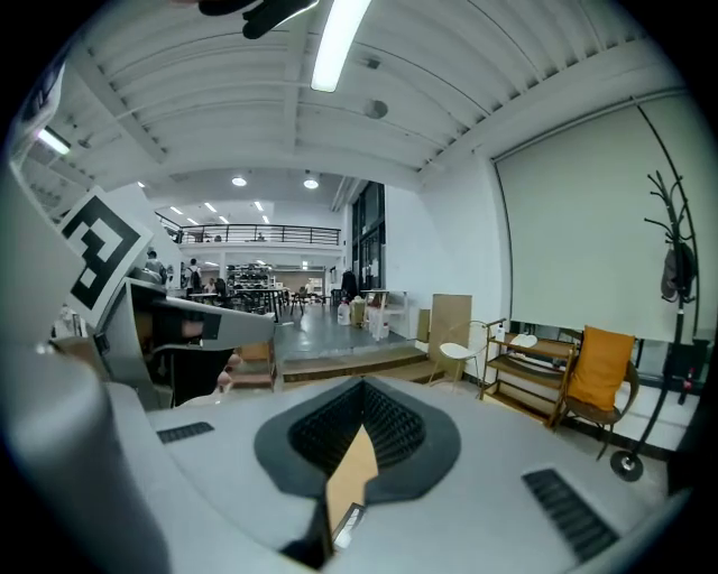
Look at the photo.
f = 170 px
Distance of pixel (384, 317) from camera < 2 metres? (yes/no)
No

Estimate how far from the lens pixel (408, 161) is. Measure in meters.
2.13 metres

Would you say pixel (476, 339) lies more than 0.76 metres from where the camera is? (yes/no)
Yes

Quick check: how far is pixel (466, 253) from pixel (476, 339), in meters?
0.98 metres

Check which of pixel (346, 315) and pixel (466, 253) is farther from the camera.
Pixel (346, 315)

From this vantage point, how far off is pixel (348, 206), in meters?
4.53 metres

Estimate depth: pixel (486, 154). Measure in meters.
1.39 metres

